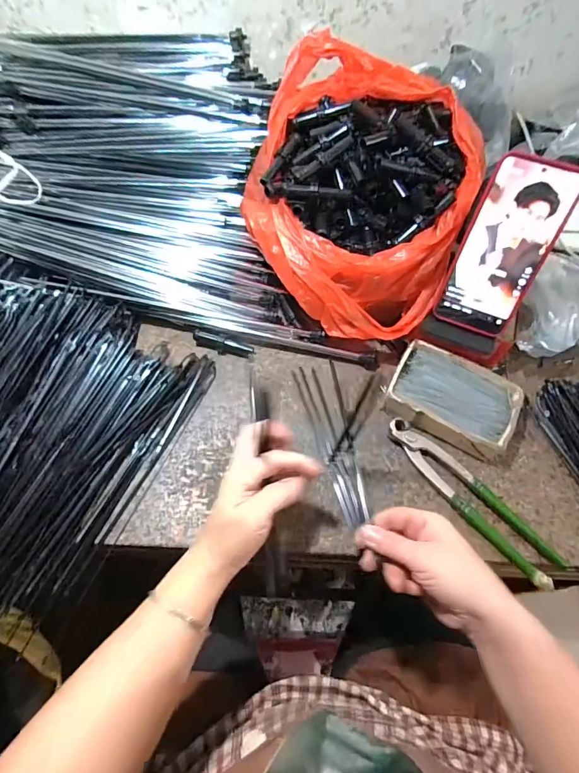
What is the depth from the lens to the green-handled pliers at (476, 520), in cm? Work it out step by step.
Opposite edges: (389, 429), (553, 581)
Real size across the view ~ 22.3 cm
Apparent size = sqrt((553 - 389)**2 + (581 - 429)**2) = 224 px
Focal length ~ 410 px
Depth = focal length * real size / apparent size = 410 * 22.3 / 224 = 40.8 cm
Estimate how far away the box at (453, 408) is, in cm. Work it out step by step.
Opposite edges: (395, 370), (516, 430)
Real size across the view ~ 14.7 cm
Apparent size = sqrt((516 - 395)**2 + (430 - 370)**2) = 135 px
Depth = focal length * real size / apparent size = 410 * 14.7 / 135 = 44.6 cm
